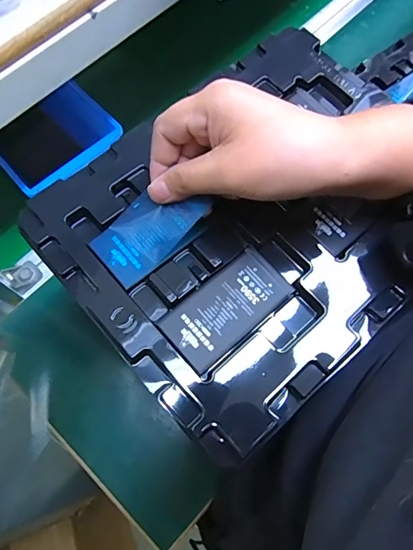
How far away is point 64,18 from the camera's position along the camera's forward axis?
0.311 metres

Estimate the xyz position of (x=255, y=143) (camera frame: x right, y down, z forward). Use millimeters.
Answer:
(26, -70, 219)

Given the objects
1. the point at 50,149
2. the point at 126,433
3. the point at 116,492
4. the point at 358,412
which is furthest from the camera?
the point at 50,149

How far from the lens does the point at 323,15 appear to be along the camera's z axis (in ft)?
2.091

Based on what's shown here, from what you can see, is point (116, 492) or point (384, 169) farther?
point (116, 492)

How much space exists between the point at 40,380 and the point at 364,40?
2.137ft

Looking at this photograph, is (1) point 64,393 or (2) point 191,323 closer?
(2) point 191,323

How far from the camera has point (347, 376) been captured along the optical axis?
0.271 meters

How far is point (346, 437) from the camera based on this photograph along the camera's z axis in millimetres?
214

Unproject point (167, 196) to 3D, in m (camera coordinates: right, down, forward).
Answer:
(-0.025, -0.050, 0.262)

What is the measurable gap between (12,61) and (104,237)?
15.7 centimetres

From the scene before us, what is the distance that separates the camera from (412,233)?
24.3cm

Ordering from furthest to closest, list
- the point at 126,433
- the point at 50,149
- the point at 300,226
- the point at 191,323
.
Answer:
the point at 50,149, the point at 126,433, the point at 300,226, the point at 191,323

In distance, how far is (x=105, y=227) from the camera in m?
0.284

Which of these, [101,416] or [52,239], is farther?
[101,416]

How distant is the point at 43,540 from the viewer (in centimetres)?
100.0

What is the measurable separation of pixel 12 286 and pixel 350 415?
1.220 feet

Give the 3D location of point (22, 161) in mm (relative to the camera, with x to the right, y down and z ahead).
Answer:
(-331, -205, 729)

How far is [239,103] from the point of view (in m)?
0.222

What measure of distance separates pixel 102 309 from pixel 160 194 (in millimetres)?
82

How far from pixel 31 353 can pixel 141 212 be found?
0.269m

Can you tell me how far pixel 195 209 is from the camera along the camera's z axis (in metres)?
0.269

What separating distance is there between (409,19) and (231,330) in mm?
631
